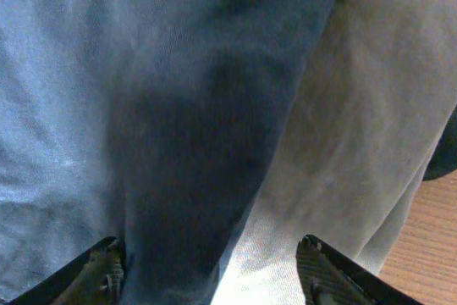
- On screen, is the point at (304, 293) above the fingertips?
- no
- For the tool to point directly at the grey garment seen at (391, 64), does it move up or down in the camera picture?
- up
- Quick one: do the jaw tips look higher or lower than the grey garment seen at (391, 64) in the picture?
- lower
